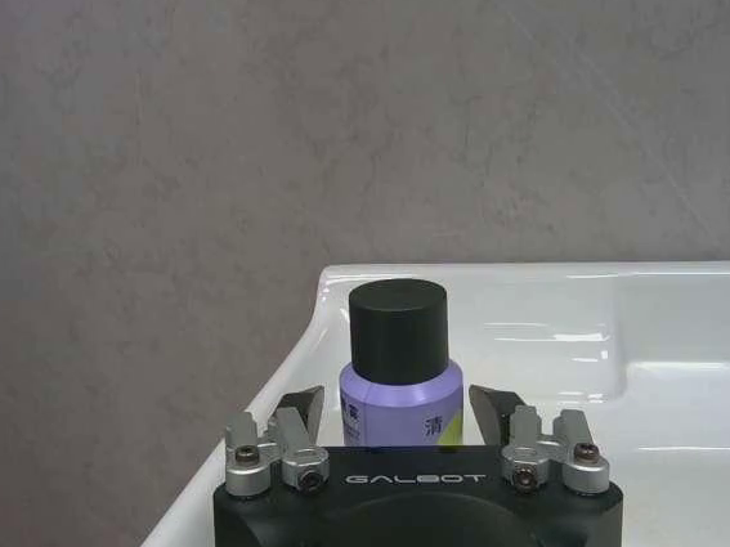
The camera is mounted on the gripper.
Query: Give me the depth of the upright purple bottle located at x=399, y=389. Give it in cm.
Result: 16.5 centimetres
Query: Give me the depth of pixel x=353, y=371. Give it in cm.
Result: 17.5 centimetres
Query: Give me the depth of pixel x=52, y=498. Give it in cm.
Result: 56.1 centimetres
Query: Give me the depth of pixel x=547, y=176. Give it in cm.
Result: 35.8 centimetres
